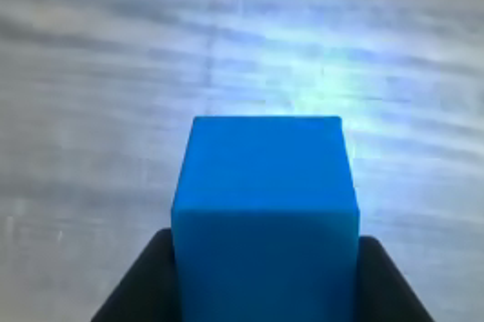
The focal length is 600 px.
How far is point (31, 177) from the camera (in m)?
0.23
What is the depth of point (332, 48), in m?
0.21
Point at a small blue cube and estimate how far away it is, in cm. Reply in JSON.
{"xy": [262, 204], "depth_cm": 8.1}
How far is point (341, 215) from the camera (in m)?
0.08
